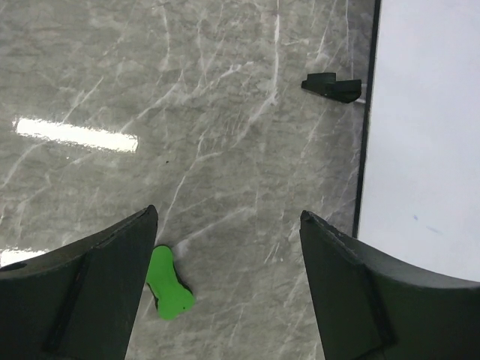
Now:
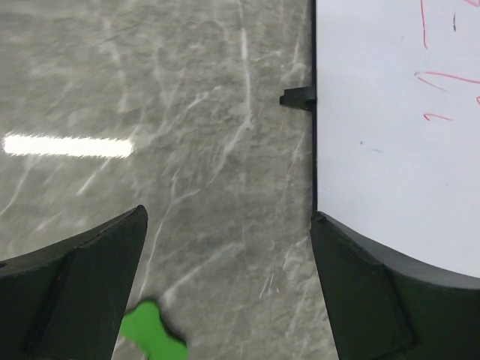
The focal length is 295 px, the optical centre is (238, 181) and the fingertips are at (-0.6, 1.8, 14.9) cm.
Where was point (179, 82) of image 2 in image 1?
[217, 52]
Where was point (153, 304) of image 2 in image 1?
[168, 250]
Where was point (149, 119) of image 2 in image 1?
[186, 80]
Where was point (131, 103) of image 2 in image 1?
[172, 64]
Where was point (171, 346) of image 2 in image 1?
[179, 293]
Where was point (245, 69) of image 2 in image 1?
[276, 51]
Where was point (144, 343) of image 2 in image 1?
[156, 285]
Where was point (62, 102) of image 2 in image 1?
[113, 52]
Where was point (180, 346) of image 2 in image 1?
[188, 294]
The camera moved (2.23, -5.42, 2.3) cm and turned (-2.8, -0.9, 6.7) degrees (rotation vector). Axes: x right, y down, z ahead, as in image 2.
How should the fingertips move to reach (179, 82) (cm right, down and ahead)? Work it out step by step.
Same point in image 1: (217, 52)
Lens distortion: small
With the camera's turn undone = (217, 52) rotated by (2.8, 0.9, -6.7) degrees = (205, 38)
Parallax in y = 38 - 82 = -44 px
Pixels from centre = 38 - 181 = -143 px
Depth = (focal length * move down - pixels from centre * move ahead) / parallax = (295 * (-5.42) - (-143) * 2.3) / (-44) = (-1598.9 - (-328.9)) / (-44) = -1270 / (-44) = 28.9 cm
Right of the camera: about -5.9 cm
Down from the camera: about -9.8 cm
Offset = (right, down, depth) - fingertips = (-5.9, -9.8, 28.9) - (-0.6, 1.8, 14.9) = (-5.3, -11.6, 14.0) cm
Between the fingers? no
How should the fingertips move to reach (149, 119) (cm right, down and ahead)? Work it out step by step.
Same point in image 1: (186, 80)
Lens distortion: small
With the camera's turn undone = (186, 80) rotated by (2.8, 0.9, -6.7) degrees = (177, 71)
Parallax in y = 71 - 119 = -48 px
Pixels from centre = 71 - 181 = -110 px
Depth = (focal length * move down - pixels from centre * move ahead) / parallax = (295 * (-5.42) - (-110) * 2.3) / (-48) = (-1598.9 - (-253)) / (-48) = -1345.9 / (-48) = 28.0 cm
Right of the camera: about -8.6 cm
Down from the camera: about -6.0 cm
Offset = (right, down, depth) - fingertips = (-8.6, -6.0, 28.0) - (-0.6, 1.8, 14.9) = (-8.0, -7.8, 13.1) cm
Between the fingers? no
